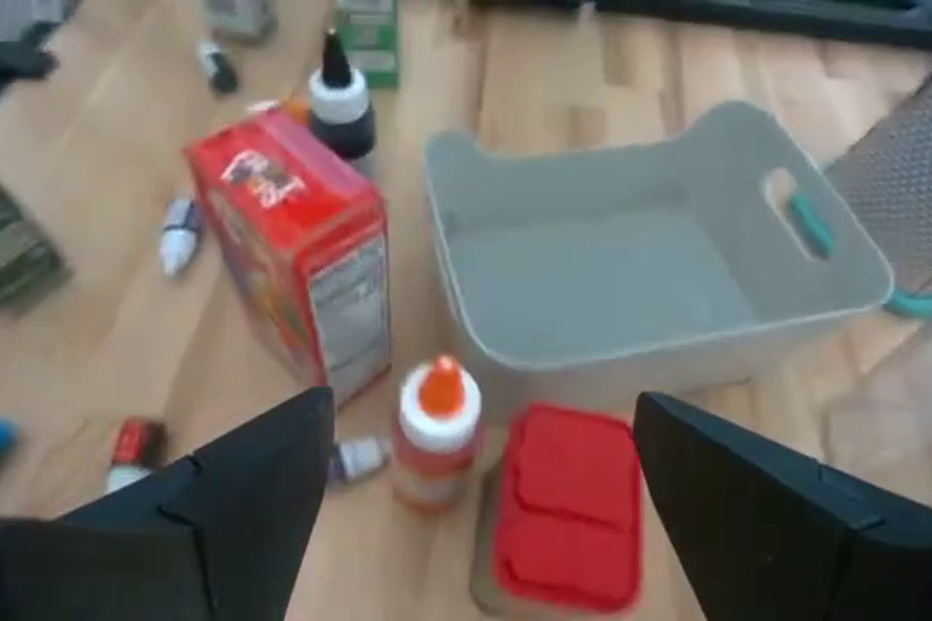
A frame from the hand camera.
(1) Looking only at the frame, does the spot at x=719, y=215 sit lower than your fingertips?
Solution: No.
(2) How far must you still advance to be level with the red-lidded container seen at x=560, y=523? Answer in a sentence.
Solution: The forward distance from the fingertips along the tool axis to the red-lidded container seen at x=560, y=523 is 5.0 cm.
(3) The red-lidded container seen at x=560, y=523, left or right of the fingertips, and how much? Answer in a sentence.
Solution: Compared with the fingertips, the red-lidded container seen at x=560, y=523 sits off to the side by 2.7 cm to the right.
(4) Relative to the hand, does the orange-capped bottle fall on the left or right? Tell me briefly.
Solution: Measured against the claw, the orange-capped bottle lies left.
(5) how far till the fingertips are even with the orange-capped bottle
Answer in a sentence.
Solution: To be level with the orange-capped bottle, the gripper must still advance 6.1 cm.
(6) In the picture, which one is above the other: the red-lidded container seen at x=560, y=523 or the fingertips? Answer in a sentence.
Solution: The fingertips appear above the red-lidded container seen at x=560, y=523 in the picture.
